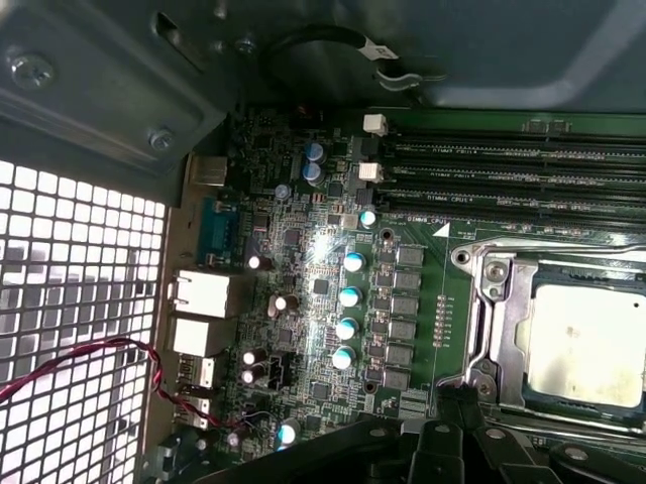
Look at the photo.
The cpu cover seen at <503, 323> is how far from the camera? 156 millimetres
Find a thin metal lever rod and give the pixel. <550, 249>
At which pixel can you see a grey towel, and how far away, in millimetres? can't see any grey towel
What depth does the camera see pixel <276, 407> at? 181 millimetres
